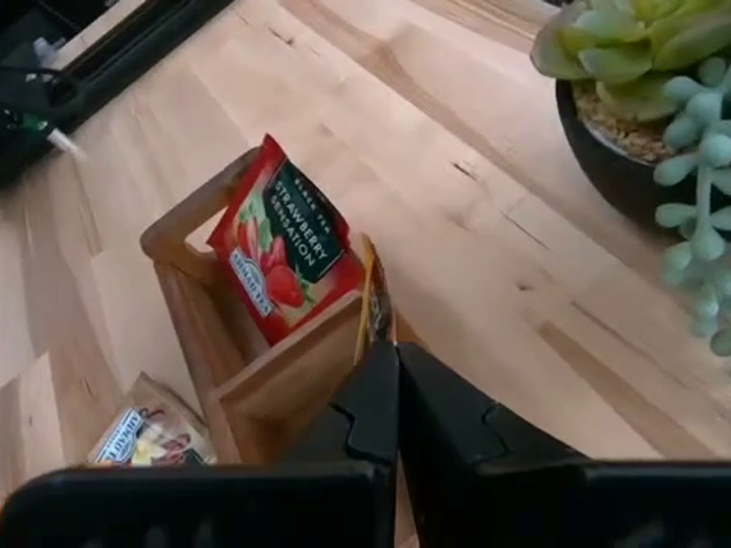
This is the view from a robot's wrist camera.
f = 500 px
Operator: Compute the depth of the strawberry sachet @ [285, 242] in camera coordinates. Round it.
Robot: 19 cm
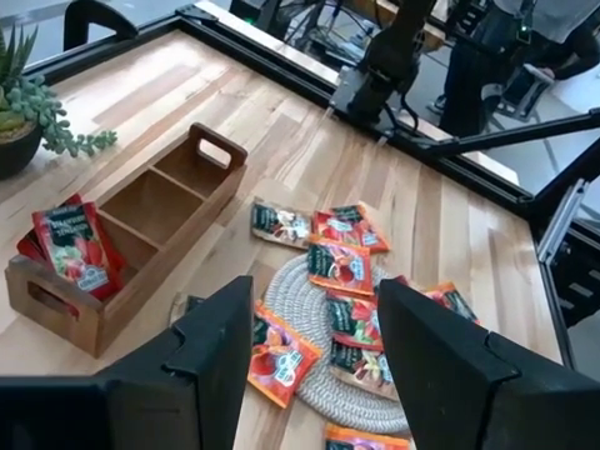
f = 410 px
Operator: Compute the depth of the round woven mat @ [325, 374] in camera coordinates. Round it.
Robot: 36 cm
